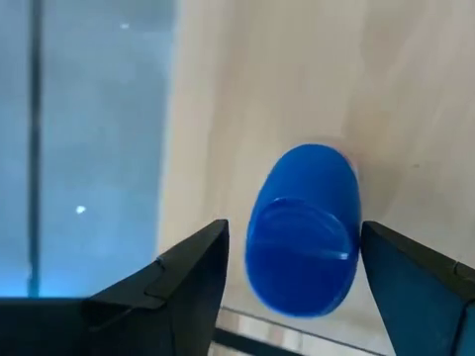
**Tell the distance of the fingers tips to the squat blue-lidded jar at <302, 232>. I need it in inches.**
0.7

